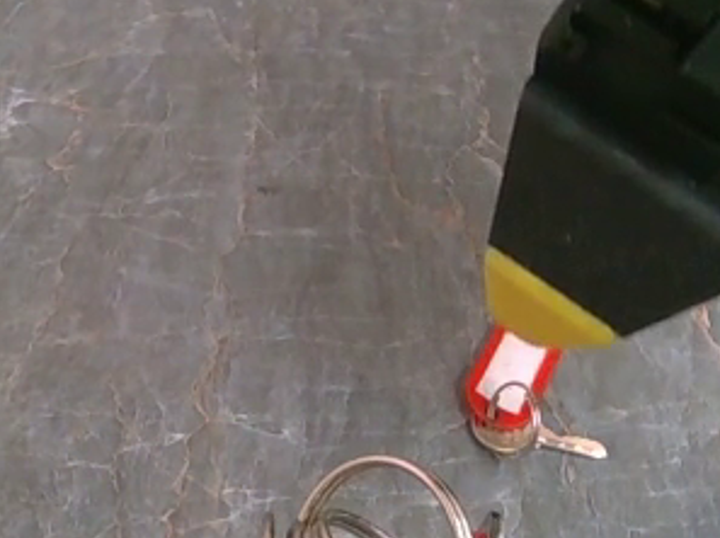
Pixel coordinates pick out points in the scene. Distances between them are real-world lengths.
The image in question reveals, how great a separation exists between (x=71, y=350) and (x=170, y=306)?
0.034 meters

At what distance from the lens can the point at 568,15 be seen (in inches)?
7.92

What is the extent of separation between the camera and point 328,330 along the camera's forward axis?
300 mm

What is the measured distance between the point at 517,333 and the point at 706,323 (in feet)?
0.350

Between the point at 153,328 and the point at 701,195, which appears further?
the point at 153,328

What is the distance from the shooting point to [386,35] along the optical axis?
39.9 centimetres

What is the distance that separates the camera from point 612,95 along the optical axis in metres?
0.203

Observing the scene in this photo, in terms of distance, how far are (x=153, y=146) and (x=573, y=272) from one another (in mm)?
183

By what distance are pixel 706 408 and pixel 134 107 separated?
0.730ft

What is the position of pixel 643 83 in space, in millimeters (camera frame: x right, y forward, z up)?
(55, 200, 36)

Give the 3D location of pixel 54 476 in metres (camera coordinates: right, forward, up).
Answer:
(-0.086, 0.256, -0.058)

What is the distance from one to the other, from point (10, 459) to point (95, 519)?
32mm

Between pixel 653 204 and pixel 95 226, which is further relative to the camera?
pixel 95 226

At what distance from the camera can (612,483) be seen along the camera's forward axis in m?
0.277

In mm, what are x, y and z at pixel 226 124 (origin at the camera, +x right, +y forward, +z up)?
(-50, 356, 53)

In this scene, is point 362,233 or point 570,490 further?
point 362,233

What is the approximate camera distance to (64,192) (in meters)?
0.326

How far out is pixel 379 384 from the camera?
0.289 m

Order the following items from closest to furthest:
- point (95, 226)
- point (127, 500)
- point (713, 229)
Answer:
1. point (713, 229)
2. point (127, 500)
3. point (95, 226)

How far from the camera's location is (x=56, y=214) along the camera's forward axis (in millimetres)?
319

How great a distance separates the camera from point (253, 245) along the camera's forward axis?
1.049 ft

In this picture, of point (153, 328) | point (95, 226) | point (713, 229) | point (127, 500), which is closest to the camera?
point (713, 229)

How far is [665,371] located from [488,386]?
5.9 centimetres
